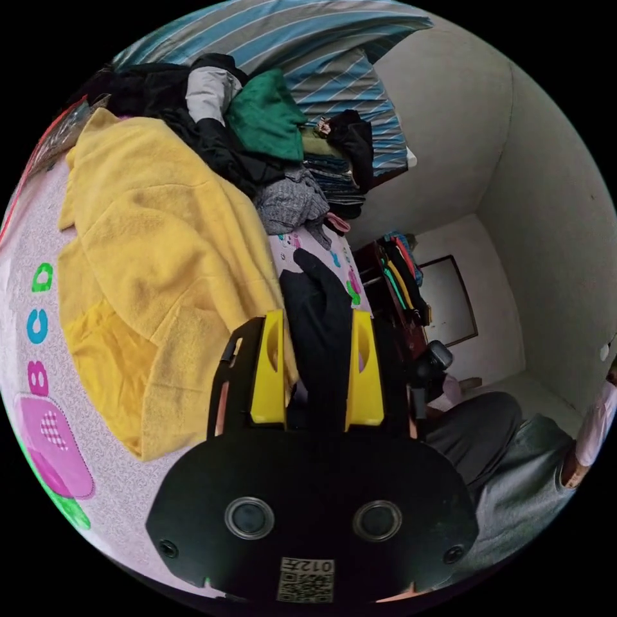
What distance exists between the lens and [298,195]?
1.988ft

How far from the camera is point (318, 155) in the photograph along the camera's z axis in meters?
0.666

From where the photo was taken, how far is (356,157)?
718mm

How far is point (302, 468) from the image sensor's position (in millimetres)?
43

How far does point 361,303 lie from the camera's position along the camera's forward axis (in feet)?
3.724

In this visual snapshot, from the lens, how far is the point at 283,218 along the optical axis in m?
0.640

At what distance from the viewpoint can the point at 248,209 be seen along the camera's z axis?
34.9 centimetres

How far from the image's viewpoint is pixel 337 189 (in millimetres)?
888

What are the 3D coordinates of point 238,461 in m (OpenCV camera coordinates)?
(-0.023, 0.046, 0.043)

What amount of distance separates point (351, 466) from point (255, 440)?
31 millimetres

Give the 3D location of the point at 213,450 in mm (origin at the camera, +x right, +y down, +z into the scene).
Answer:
(-32, 44, 44)

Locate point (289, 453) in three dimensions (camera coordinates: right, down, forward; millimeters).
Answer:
(-7, 43, 46)

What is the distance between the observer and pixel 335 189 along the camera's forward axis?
89.2 cm
